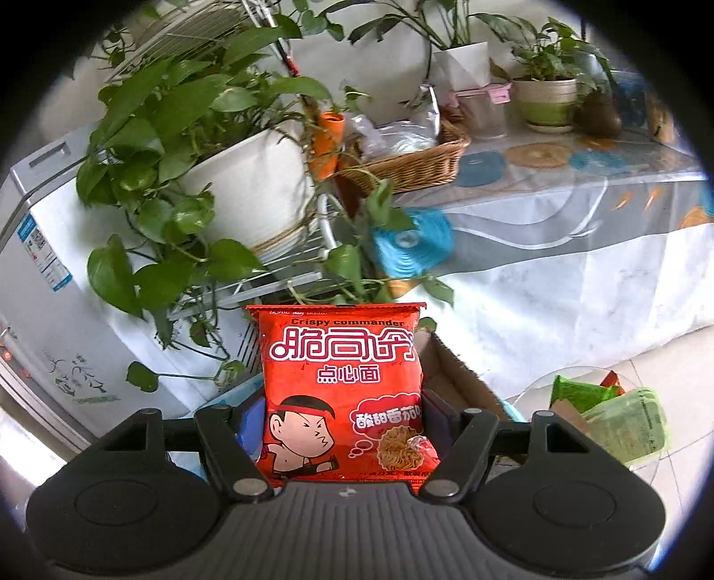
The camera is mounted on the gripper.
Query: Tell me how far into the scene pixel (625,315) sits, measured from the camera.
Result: Depth: 44.5 cm.
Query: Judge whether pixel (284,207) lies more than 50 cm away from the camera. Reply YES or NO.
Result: NO.
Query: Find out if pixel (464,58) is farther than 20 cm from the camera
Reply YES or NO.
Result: YES.
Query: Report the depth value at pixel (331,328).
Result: Looks like 12.4 cm.
